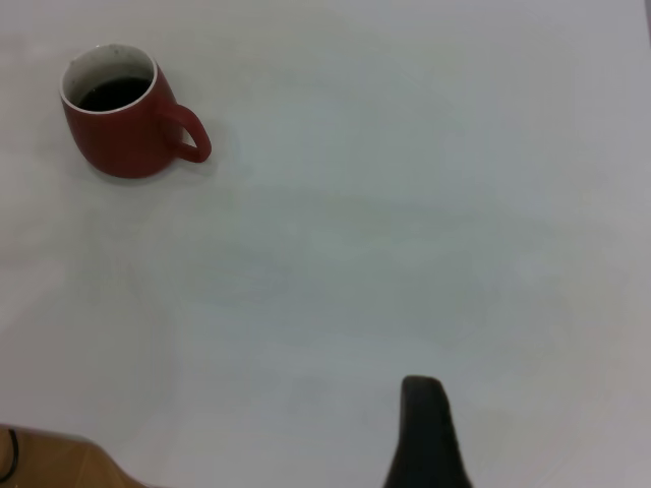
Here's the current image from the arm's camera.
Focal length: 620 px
1. Tell me how wide the cup is.
Options: 4.9 centimetres | 9.6 centimetres | 1.3 centimetres | 2.5 centimetres
9.6 centimetres
2. Give me the range from the camera to the cup.
Options: 50.4 centimetres | 34.3 centimetres
50.4 centimetres
